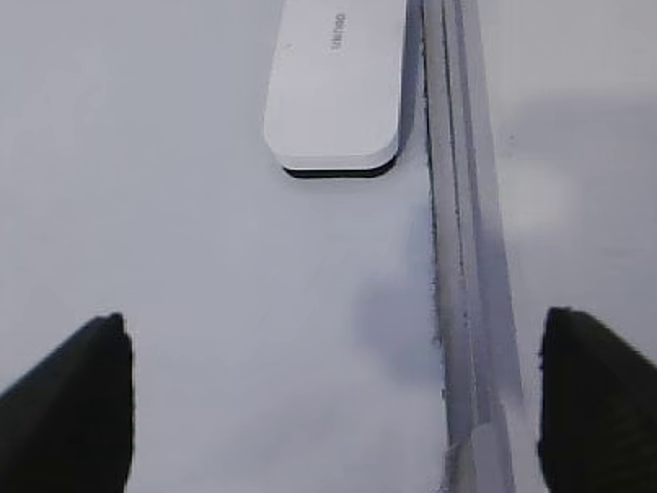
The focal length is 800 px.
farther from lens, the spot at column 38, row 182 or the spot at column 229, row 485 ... The spot at column 38, row 182.
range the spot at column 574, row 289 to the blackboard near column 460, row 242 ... 1.9 inches.
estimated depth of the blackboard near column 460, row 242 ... 13.0 inches.
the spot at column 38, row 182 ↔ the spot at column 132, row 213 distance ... 2.2 inches.
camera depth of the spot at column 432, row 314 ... 12.4 inches.
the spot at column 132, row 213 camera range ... 14.4 inches.
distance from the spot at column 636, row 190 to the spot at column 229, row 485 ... 7.9 inches.
